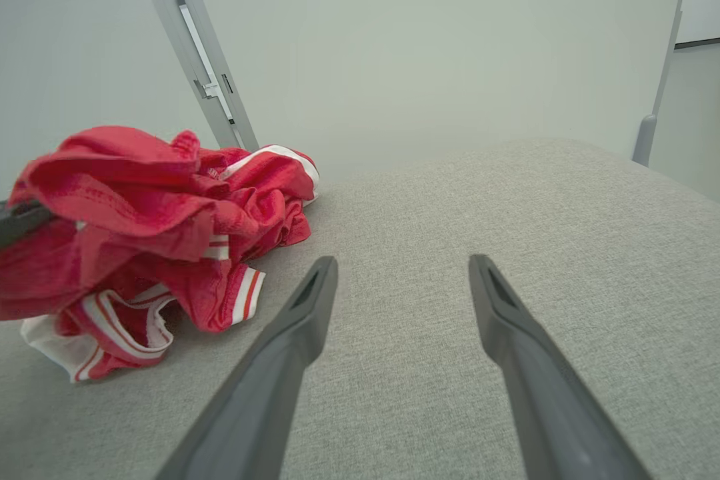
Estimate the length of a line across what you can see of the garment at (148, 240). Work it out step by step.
True size: about 14.6 cm
Opposite edges: (35, 160), (254, 314)
Apparent size = sqrt((254 - 35)^2 + (314 - 160)^2) = 268 px
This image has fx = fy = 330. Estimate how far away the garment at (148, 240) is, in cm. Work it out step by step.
Distance = focal length * true size / apparent size = 330 * 14.6 / 268 = 18.0 cm
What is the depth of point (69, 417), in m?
0.205
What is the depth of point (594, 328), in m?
0.201
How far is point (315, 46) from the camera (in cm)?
62.8
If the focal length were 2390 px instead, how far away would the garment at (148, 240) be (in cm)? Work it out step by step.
Distance = focal length * true size / apparent size = 2390 * 14.6 / 268 = 130.2 cm
